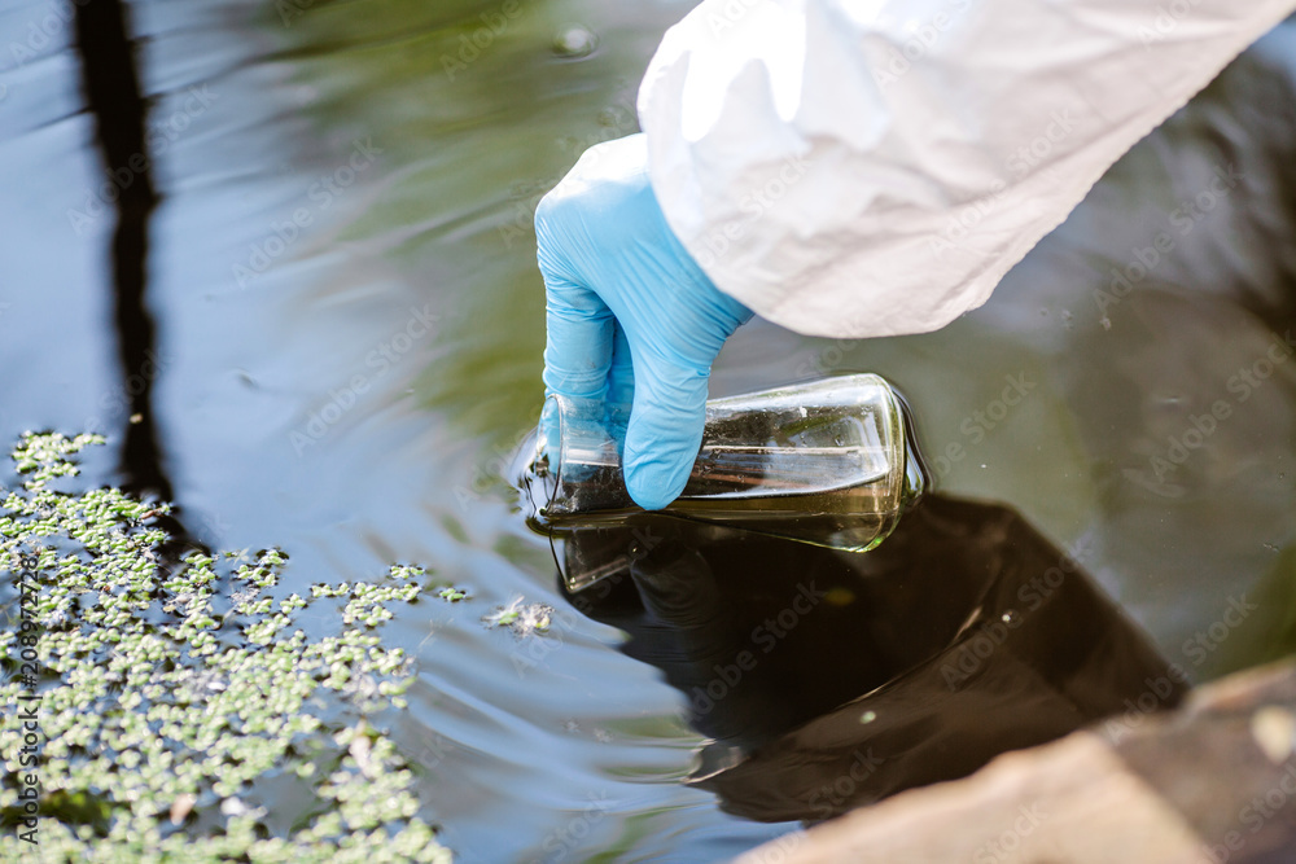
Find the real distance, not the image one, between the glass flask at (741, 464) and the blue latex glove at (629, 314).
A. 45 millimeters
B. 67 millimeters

B. 67 millimeters

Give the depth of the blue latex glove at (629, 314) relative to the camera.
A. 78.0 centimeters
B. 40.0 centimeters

B. 40.0 centimeters

